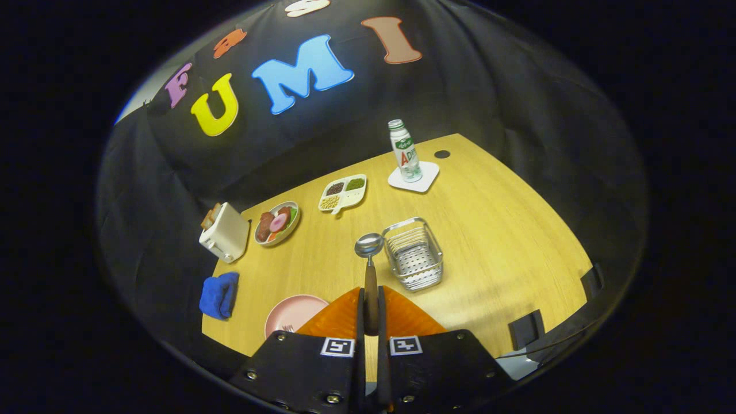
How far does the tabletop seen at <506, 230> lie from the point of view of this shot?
around 29.1cm
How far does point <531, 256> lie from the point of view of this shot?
around 22.8cm
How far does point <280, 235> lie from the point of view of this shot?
around 49.6cm
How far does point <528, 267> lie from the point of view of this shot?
around 21.8cm
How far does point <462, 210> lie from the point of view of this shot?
around 36.9cm
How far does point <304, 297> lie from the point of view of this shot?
around 31.2cm
